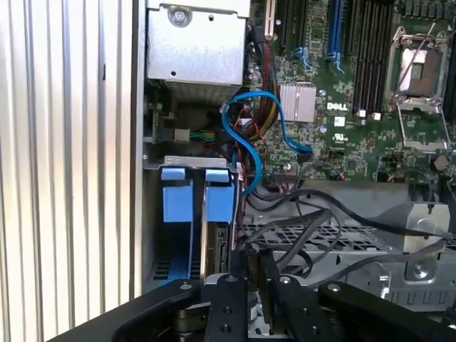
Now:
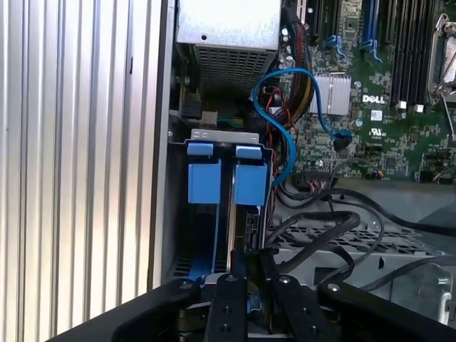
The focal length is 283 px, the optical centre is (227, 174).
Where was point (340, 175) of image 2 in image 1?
[306, 177]
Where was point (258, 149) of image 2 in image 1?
[226, 173]
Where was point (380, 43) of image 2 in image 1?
[344, 53]
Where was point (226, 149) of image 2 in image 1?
[197, 170]
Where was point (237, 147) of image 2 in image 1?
[207, 171]
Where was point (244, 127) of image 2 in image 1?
[215, 140]
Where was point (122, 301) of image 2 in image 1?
[106, 299]
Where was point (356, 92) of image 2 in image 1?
[321, 100]
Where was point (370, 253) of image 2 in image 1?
[328, 251]
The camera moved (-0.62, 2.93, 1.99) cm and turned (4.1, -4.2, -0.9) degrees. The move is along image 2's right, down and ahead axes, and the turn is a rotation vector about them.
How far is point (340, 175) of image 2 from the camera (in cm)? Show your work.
Same point in image 1: (306, 177)
Lens distortion: small
With the camera's turn undone = (306, 177) rotated by (-4.1, 4.2, 0.9) degrees = (329, 199)
Parallax in y = 199 - 175 = 24 px
Pixels from centre = 199 - 174 = 25 px
Depth = (focal length * move down - pixels from centre * move ahead) / parallax = (283 * 2.93 - 25 * 1.99) / 24 = (829.19 - 49.75) / 24 = 779.44 / 24 = 32.5 cm
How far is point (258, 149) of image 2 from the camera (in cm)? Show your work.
Same point in image 1: (226, 173)
Lens distortion: small
With the camera's turn undone = (226, 173) rotated by (-4.1, 4.2, 0.9) degrees = (247, 193)
Parallax in y = 193 - 149 = 44 px
Pixels from centre = 193 - 174 = 19 px
Depth = (focal length * move down - pixels from centre * move ahead) / parallax = (283 * 2.93 - 19 * 1.99) / 44 = (829.19 - 37.81) / 44 = 791.38 / 44 = 18.0 cm
